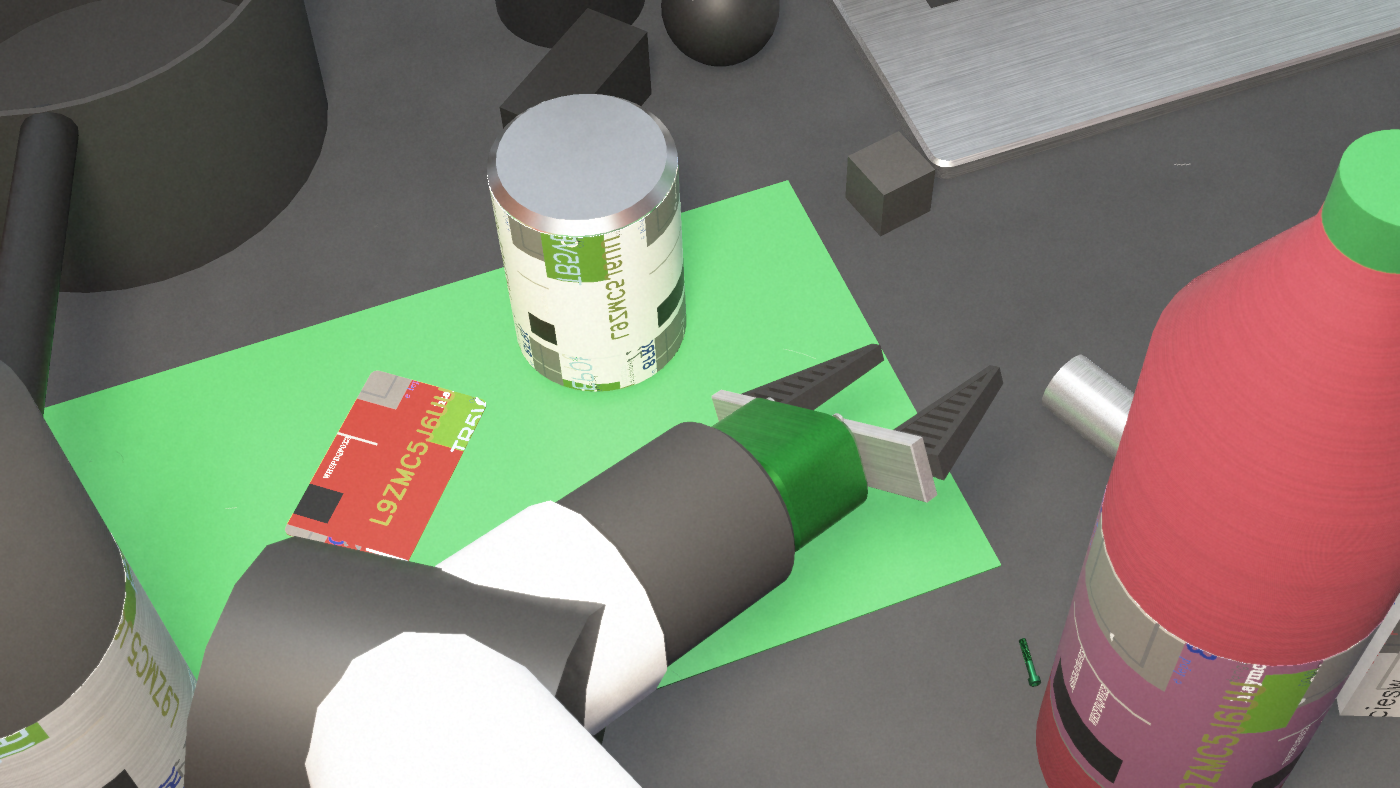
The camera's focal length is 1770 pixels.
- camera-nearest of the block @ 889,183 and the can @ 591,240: The can.
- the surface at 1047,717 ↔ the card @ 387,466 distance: 286 mm.
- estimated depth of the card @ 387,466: 734 mm.
